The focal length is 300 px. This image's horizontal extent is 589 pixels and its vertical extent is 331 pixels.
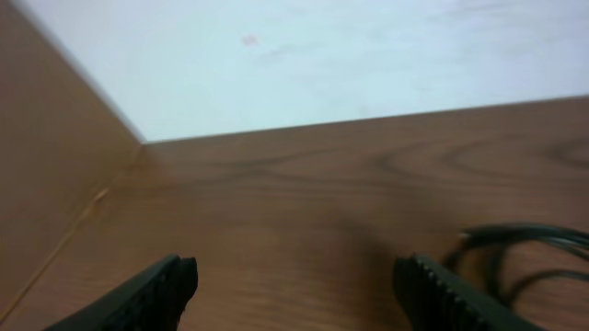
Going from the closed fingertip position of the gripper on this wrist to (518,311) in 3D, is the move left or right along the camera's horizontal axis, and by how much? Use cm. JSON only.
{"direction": "right", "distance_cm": 19.1}

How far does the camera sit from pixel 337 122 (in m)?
0.507

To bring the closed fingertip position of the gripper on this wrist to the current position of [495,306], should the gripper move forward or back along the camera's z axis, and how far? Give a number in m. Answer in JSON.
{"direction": "back", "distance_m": 0.032}

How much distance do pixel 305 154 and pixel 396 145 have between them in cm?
13.8

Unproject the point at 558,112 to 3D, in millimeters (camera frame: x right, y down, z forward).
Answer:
(336, -69, 380)

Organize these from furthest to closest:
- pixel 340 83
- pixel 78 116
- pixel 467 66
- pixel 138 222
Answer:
1. pixel 78 116
2. pixel 138 222
3. pixel 340 83
4. pixel 467 66

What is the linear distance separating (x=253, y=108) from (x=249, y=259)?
26.8cm

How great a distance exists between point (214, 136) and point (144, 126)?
16.4cm

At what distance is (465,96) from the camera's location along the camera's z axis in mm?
423

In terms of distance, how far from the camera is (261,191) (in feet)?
1.477

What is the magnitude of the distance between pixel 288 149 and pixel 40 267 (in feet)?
1.469

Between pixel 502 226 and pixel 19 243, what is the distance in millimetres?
664

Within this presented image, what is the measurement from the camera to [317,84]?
0.464 meters

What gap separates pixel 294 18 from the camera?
1.304ft

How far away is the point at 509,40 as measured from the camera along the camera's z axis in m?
0.360

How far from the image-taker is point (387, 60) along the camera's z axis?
0.411 metres

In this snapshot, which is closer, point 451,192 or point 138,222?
point 451,192

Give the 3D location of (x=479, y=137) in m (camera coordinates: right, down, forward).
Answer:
(0.242, -0.038, 0.393)

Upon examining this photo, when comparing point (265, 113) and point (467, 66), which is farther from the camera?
point (265, 113)

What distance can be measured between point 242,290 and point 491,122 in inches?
15.38

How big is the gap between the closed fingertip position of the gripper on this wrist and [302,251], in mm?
271

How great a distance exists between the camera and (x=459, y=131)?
16.13 inches

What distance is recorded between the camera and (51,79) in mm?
506

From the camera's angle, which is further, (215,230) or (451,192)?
(215,230)

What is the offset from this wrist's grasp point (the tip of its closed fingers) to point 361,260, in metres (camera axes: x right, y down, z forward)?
(0.072, 0.070, 0.233)

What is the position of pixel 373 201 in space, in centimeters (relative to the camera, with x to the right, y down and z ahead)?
(9.6, 4.5, 37.6)

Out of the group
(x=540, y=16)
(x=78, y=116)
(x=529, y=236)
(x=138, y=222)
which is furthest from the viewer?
(x=78, y=116)
